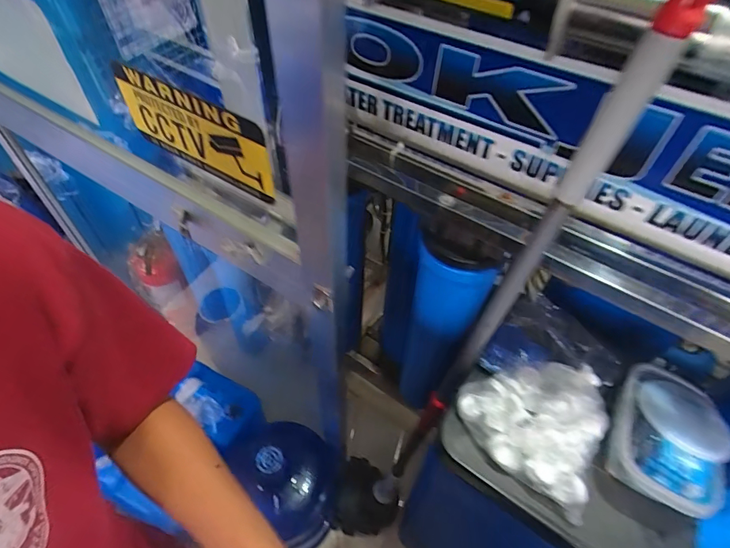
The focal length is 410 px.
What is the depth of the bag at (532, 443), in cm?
56.7
